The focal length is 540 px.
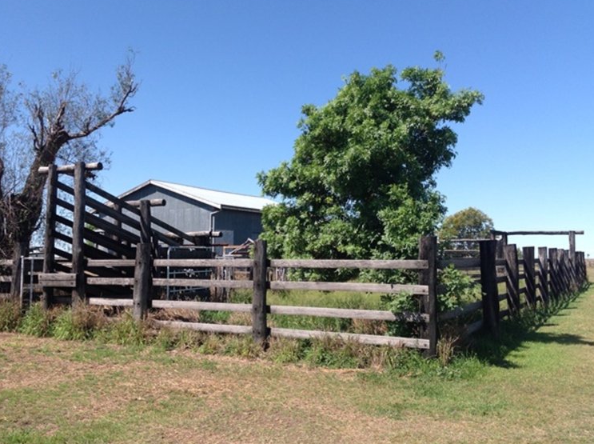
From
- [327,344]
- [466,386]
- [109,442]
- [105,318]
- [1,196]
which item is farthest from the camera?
[1,196]

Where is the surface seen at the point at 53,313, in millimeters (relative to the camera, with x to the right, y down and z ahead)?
(-4934, 1844, 10915)

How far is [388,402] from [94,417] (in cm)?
327

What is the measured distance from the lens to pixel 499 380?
7.38 meters

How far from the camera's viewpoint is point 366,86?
11103 millimetres

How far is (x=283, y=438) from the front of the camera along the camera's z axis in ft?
16.9

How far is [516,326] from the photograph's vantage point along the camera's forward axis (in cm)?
1190

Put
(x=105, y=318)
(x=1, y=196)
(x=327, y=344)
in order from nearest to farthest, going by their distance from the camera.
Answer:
(x=327, y=344) → (x=105, y=318) → (x=1, y=196)

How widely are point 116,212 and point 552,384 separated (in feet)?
32.8

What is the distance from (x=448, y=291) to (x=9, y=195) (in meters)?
11.1

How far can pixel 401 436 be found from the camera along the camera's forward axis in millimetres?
5218

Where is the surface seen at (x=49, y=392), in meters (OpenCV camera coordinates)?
(-3.03, 2.09, 6.60)

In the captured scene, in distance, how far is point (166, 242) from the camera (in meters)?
15.0

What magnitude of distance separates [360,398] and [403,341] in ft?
5.75

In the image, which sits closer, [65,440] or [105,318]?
[65,440]

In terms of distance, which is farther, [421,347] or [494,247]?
[494,247]

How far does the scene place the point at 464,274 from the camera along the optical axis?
8.58 metres

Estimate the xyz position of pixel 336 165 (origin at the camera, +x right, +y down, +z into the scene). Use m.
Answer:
(0.74, -1.08, 10.37)

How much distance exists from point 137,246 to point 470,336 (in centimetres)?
648

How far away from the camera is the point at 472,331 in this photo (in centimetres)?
961

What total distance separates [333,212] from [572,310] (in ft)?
31.7

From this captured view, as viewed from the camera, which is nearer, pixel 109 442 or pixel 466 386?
pixel 109 442

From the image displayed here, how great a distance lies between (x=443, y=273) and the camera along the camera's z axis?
8.58m
